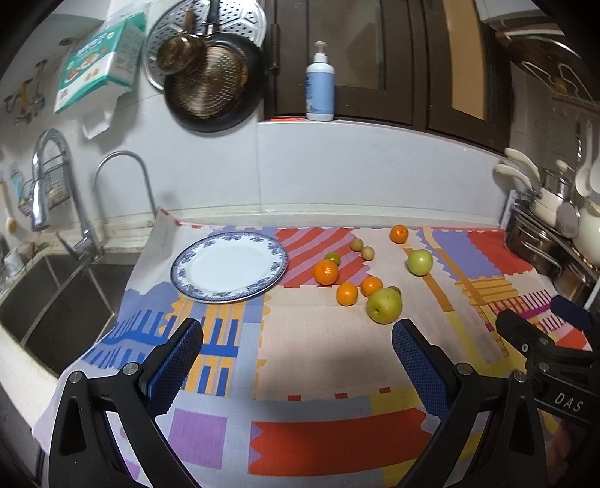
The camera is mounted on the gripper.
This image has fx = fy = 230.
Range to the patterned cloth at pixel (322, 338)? Approximately 28.3 centimeters.
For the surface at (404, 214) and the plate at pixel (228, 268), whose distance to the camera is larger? The surface at (404, 214) is more distant.
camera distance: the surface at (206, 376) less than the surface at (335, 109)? yes
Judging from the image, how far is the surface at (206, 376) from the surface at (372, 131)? That's roughly 51.9 centimeters.
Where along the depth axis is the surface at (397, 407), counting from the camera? Approximately 19.2 centimeters.
